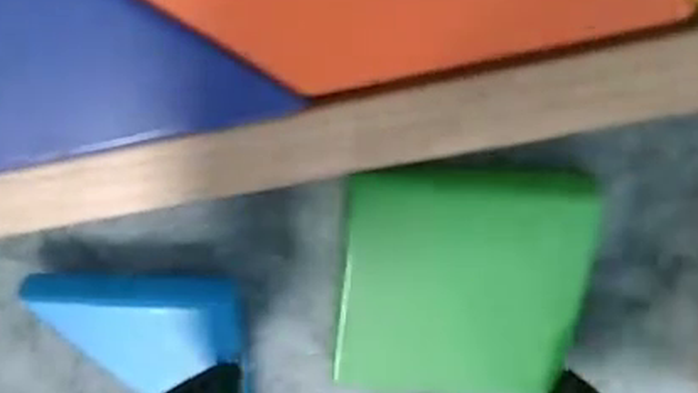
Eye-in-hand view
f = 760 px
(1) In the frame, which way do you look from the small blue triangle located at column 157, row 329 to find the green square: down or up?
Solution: up
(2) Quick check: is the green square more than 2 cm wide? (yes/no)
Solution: yes
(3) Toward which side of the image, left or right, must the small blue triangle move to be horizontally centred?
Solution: right
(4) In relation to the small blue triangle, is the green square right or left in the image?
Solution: right
